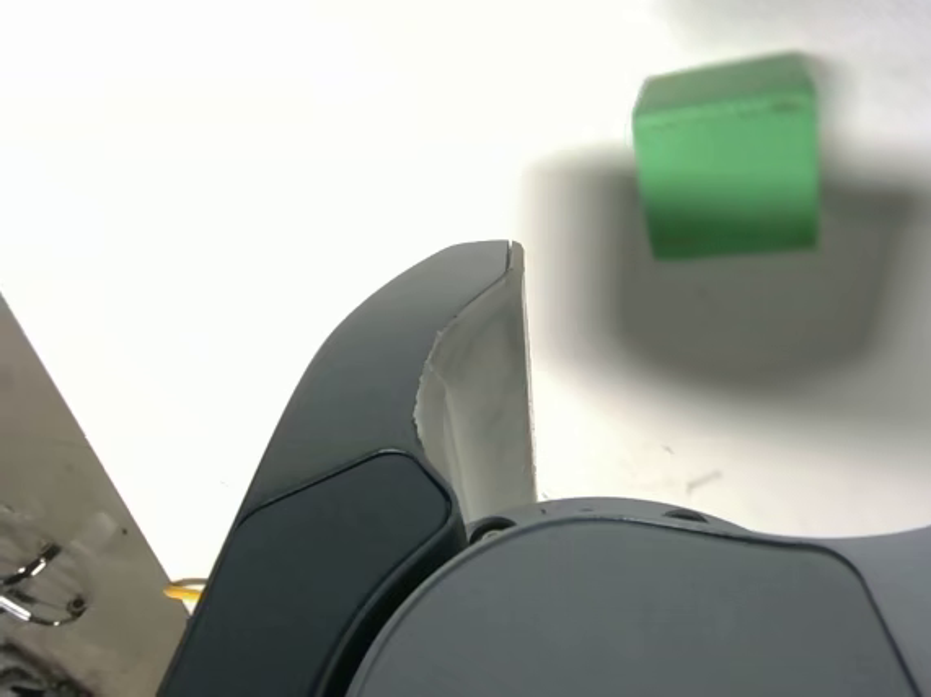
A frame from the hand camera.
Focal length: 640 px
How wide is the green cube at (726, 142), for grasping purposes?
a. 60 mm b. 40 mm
b.
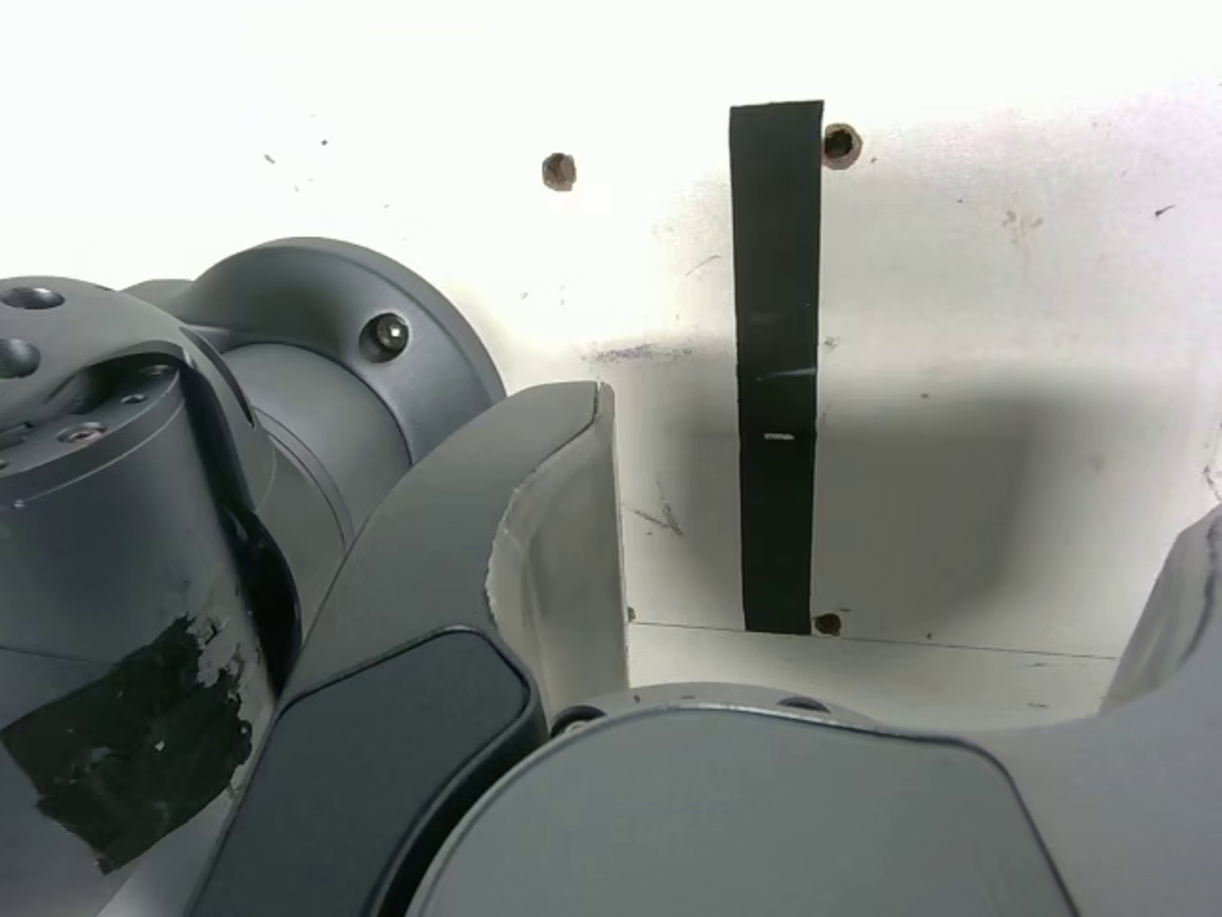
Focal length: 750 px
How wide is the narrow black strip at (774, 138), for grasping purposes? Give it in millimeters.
19 mm.
